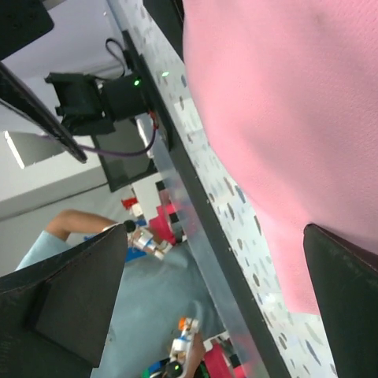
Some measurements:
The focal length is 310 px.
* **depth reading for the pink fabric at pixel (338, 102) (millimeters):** 95
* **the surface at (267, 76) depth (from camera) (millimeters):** 122
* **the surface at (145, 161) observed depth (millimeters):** 1755
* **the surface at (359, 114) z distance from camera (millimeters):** 89
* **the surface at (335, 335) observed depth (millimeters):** 107
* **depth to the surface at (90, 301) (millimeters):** 110
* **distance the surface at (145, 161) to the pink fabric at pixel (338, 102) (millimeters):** 1688
